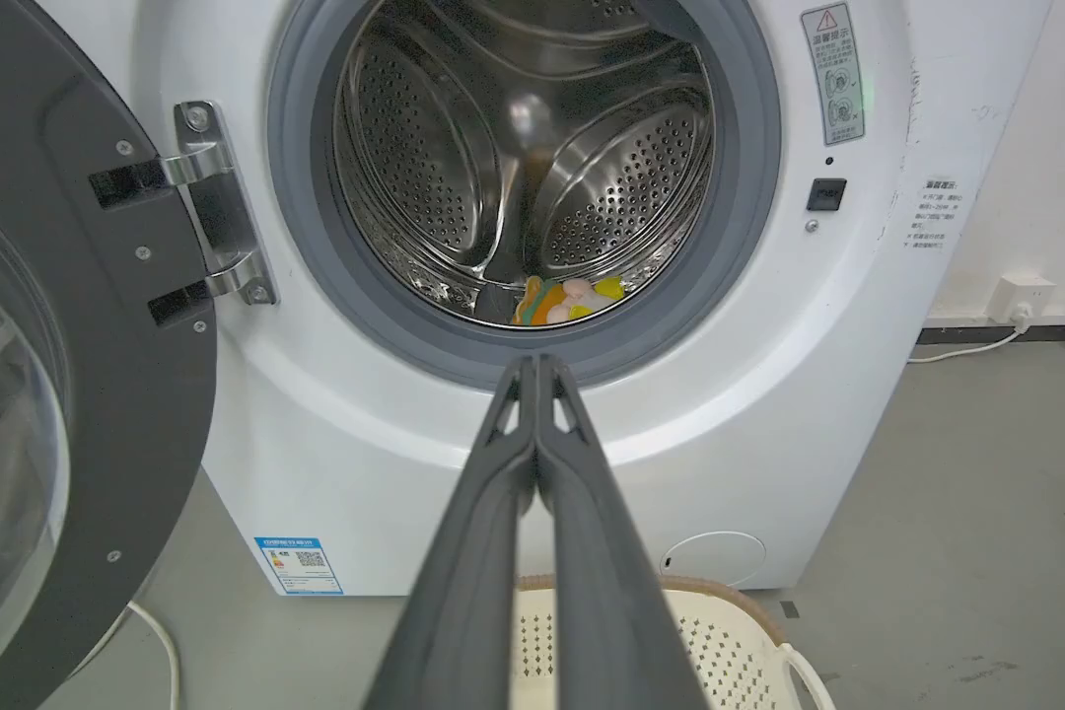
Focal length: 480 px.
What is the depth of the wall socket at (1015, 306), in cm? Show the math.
Actual size ≈ 10.8 cm
Endpoints: (1007, 324), (1032, 274)
Apparent size = √((1032 - 1007)² + (324 - 274)²) = 56 px
Distance = focal length × actual size / apparent size = 480 × 10.8 / 56 = 92.6 cm
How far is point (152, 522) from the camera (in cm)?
31.6
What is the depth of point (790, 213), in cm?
33.7
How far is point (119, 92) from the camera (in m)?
0.274
